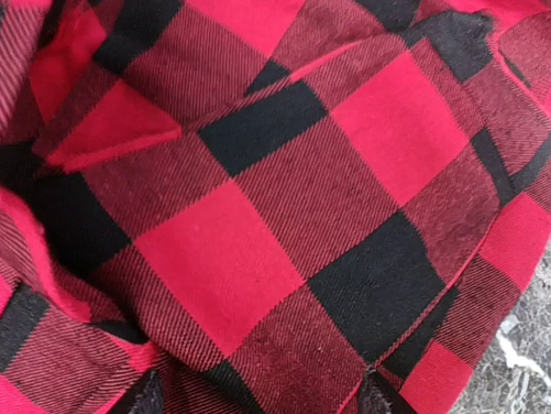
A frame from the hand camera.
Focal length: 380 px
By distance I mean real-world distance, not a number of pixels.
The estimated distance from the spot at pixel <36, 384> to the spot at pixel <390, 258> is 13cm.
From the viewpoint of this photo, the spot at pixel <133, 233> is 10cm away.
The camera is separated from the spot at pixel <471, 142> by 12cm.
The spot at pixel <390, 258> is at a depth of 11cm.
